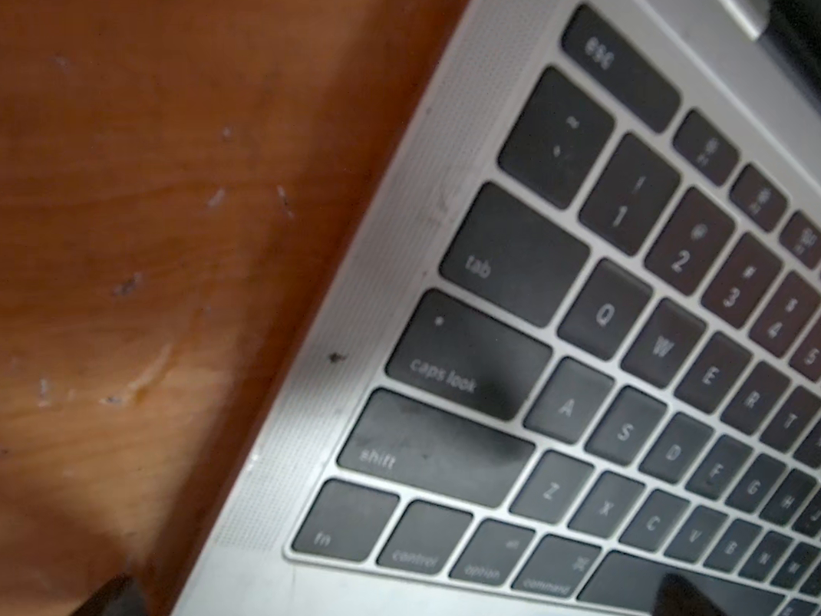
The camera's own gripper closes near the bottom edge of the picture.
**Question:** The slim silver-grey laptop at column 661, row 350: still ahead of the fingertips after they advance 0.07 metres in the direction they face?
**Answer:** nope

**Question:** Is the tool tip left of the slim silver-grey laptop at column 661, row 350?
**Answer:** yep

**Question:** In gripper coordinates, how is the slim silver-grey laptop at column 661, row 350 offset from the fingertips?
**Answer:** 0.059 metres to the right, then 0.030 metres up, then 0.034 metres forward

